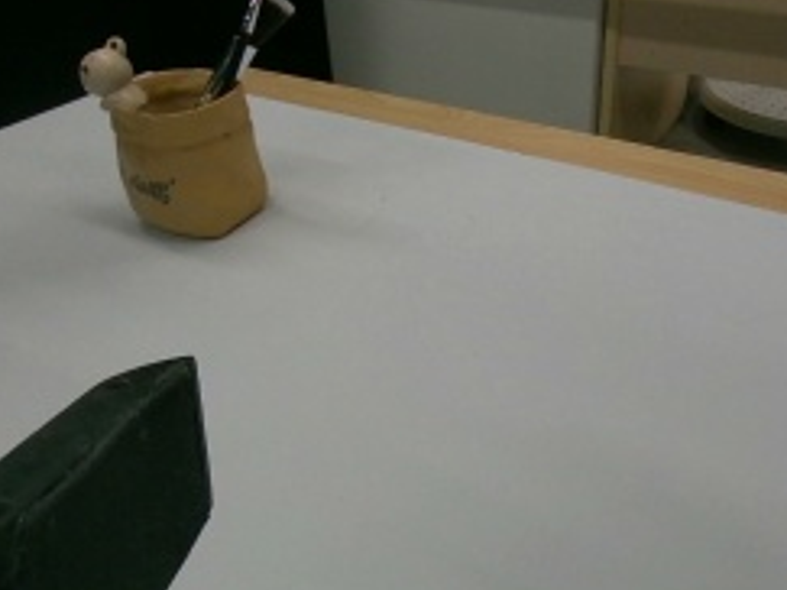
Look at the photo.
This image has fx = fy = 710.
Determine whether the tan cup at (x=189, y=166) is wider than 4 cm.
Yep.

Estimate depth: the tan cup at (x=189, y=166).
0.385 m.

